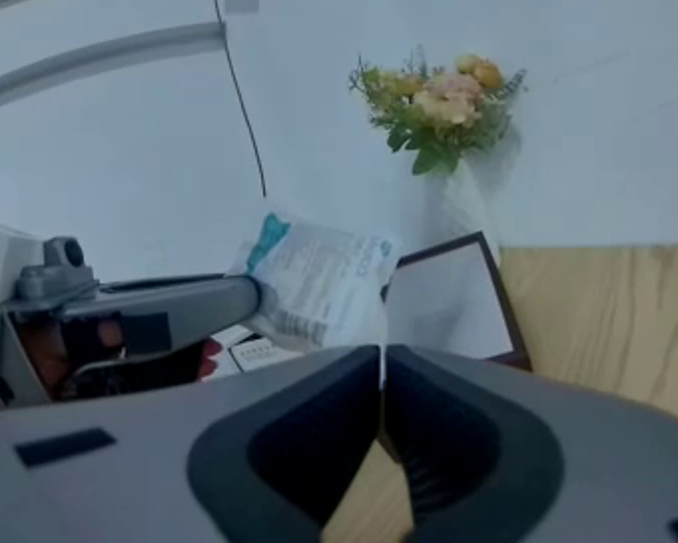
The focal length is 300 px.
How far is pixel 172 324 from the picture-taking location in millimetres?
152

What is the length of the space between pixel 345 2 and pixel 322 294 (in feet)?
1.772

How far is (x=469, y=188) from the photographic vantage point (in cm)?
34.9

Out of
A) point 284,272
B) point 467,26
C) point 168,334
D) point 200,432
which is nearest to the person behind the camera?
point 200,432

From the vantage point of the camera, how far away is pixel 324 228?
20.3cm

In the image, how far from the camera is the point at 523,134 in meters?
0.317

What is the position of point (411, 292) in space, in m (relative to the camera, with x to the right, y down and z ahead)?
(0.079, 0.024, 0.329)

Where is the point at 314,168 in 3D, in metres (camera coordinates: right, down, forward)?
(-0.071, -0.270, 0.769)

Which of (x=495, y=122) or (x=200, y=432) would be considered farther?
(x=495, y=122)

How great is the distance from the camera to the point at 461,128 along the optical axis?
0.300 meters

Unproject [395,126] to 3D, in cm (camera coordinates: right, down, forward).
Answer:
(7.0, -18.1, 34.3)

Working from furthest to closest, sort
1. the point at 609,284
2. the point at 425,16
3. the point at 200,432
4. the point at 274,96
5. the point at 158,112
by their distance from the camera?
the point at 274,96 > the point at 158,112 > the point at 425,16 > the point at 609,284 > the point at 200,432

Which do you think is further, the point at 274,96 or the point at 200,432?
the point at 274,96

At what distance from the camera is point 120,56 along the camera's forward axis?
0.555 m

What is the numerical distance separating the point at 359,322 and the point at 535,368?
0.189 meters

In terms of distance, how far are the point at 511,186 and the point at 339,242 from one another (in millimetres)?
314

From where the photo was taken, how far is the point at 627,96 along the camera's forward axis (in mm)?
193

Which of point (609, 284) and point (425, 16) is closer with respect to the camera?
point (609, 284)

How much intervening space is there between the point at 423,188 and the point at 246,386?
49.2cm

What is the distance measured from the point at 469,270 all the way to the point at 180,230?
2.155 ft

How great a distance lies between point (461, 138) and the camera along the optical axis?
311 mm

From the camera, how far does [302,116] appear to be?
2.282 feet

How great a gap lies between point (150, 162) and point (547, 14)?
32.06 inches
